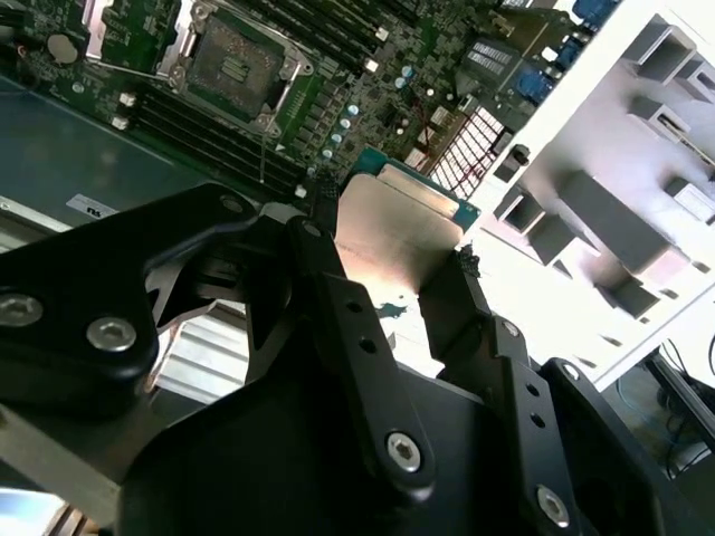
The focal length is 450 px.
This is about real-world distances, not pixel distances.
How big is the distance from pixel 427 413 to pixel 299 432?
0.025m

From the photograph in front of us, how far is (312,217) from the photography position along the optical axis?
124 millimetres

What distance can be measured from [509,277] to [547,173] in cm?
11.7

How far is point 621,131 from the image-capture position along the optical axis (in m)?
0.376

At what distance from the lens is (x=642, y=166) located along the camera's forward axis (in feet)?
1.288

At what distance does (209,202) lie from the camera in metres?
0.101

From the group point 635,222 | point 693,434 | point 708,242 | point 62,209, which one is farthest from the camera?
point 693,434

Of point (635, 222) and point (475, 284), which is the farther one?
point (635, 222)

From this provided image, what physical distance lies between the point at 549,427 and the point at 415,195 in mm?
81

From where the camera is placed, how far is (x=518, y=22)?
10.09 inches

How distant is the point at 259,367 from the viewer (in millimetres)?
98

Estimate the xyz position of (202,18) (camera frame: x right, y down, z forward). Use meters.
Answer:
(-0.108, -0.175, 0.311)

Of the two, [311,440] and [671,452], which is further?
[671,452]

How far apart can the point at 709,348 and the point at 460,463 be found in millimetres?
1855

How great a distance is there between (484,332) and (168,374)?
504mm

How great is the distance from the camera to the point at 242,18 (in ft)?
1.034

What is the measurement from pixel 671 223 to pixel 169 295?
475 mm

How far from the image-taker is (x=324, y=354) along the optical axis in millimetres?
78

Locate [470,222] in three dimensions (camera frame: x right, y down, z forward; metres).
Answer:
(0.037, -0.014, 0.143)

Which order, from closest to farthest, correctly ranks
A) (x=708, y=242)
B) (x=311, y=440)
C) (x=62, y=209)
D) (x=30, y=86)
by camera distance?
(x=311, y=440), (x=62, y=209), (x=30, y=86), (x=708, y=242)

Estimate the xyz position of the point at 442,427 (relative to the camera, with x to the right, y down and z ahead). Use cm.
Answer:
(1.6, 2.9, 7.9)

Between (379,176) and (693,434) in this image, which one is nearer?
(379,176)

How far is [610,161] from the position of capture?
39.0cm
